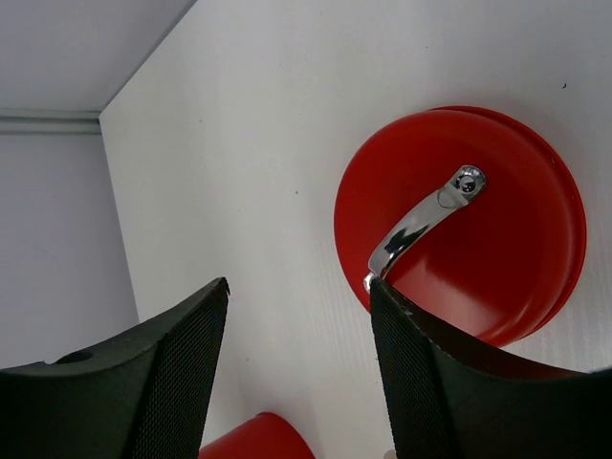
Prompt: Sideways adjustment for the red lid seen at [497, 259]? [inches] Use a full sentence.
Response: The TCP must translate sideways to align with the red lid seen at [497, 259], by 2.9 inches right.

